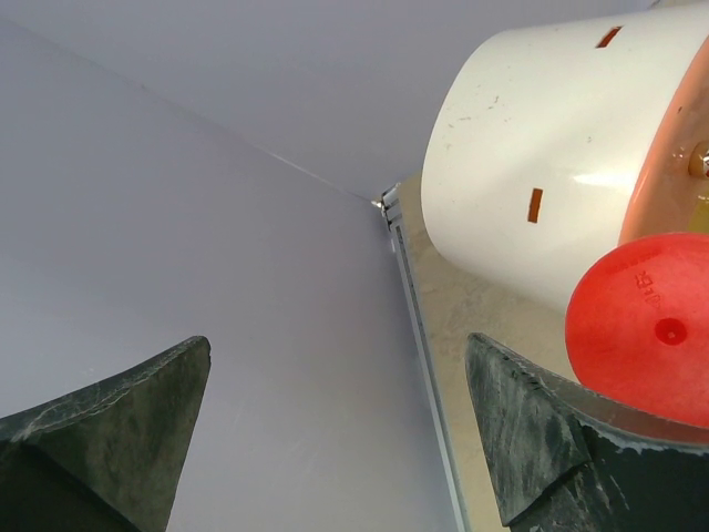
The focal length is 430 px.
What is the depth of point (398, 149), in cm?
66.5
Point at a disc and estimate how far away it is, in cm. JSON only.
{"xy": [638, 307], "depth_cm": 16.6}
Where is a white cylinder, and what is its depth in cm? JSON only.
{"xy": [569, 128], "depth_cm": 26.2}
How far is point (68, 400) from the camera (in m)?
0.088
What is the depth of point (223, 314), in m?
0.454
